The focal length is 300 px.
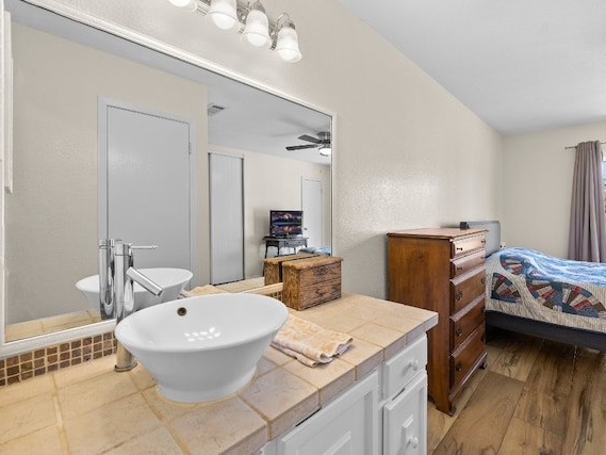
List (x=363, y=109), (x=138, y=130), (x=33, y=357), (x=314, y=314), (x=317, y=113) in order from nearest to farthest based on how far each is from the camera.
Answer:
1. (x=33, y=357)
2. (x=138, y=130)
3. (x=314, y=314)
4. (x=317, y=113)
5. (x=363, y=109)

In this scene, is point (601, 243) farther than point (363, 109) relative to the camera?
Yes

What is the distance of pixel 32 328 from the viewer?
0.84 meters

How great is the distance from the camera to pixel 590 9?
5.59 feet

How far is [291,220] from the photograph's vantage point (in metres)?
1.55

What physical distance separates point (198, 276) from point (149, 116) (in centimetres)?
61

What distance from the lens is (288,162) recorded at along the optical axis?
5.04 ft

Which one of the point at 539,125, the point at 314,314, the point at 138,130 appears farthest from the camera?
the point at 539,125

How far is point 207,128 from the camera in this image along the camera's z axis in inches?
47.2

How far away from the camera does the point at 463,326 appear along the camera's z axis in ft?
6.50

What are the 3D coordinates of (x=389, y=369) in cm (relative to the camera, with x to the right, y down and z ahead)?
(30, 48, 101)

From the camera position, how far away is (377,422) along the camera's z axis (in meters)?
0.98

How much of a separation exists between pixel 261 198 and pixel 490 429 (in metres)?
1.91

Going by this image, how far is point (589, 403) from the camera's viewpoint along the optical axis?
1963 millimetres

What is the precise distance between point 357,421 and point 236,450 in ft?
1.55

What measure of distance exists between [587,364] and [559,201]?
8.07ft

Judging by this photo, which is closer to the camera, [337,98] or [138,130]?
[138,130]

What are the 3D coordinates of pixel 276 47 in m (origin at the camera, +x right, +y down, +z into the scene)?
(-0.11, -0.77, 1.28)

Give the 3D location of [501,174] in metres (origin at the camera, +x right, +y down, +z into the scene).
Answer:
(2.98, -0.80, 4.41)

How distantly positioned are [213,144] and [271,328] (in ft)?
2.74

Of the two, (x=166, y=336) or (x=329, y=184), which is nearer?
(x=166, y=336)

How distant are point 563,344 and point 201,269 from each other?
354cm

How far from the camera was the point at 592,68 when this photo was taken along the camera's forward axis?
2.37 m
